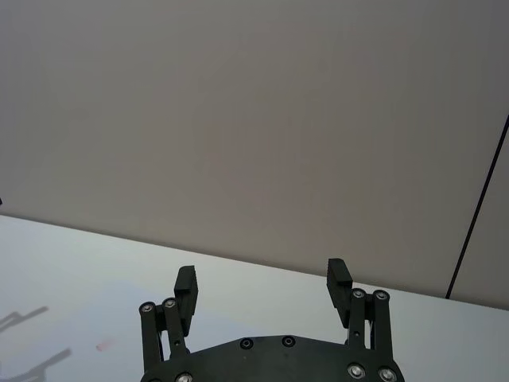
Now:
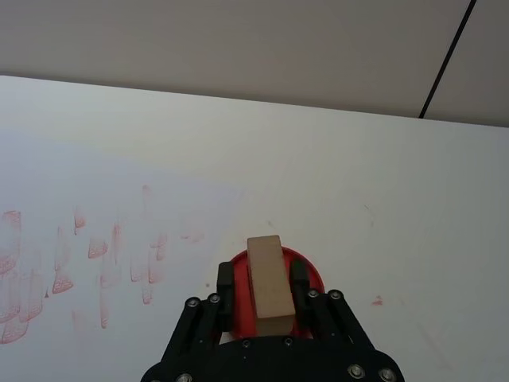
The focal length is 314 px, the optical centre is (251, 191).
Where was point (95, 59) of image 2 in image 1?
[198, 240]
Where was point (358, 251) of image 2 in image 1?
out of view
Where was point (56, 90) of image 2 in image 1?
[167, 261]
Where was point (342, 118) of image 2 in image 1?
hidden
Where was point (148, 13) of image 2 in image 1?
[244, 218]
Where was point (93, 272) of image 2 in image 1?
out of view
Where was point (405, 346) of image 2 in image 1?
out of view
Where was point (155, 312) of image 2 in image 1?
out of view
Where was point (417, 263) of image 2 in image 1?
out of view
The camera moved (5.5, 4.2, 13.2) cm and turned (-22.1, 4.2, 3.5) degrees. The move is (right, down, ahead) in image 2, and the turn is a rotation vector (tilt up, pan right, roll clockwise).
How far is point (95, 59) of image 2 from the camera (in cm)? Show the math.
Match in image 1: (198, 240)
Lens distortion: small
With the camera's turn undone = (198, 240) rotated by (22.1, -4.2, -3.5) degrees = (172, 121)
Parallax in x = 172 - 95 = 77 px
Pixels from centre = 172 - 251 = -79 px
Depth = (focal length * move right - pixels from centre * move ahead) / parallax = (314 * 5.5 - (-79) * 13.2) / 77 = (1727 - (-1042.8)) / 77 = 2769.8 / 77 = 36.0 cm
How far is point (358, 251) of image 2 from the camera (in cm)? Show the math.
Match in image 1: out of view, so can't triangulate
Depth ~ 22.2 cm
